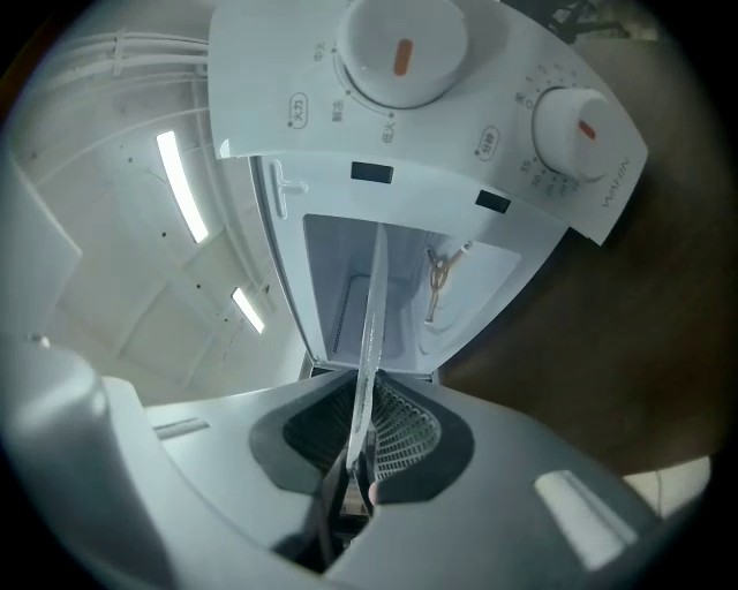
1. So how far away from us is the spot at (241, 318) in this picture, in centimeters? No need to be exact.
Depth: 342 centimeters.
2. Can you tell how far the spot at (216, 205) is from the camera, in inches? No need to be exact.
That's 84 inches.
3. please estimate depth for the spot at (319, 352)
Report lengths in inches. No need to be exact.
Maybe 11 inches.
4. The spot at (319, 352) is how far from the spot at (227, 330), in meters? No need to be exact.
Straight line: 4.06 meters.
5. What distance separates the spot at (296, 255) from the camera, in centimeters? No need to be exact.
Depth: 14 centimeters.
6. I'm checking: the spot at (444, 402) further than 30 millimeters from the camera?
Yes
